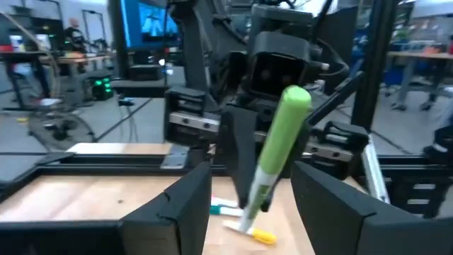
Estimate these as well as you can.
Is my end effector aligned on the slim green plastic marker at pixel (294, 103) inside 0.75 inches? No
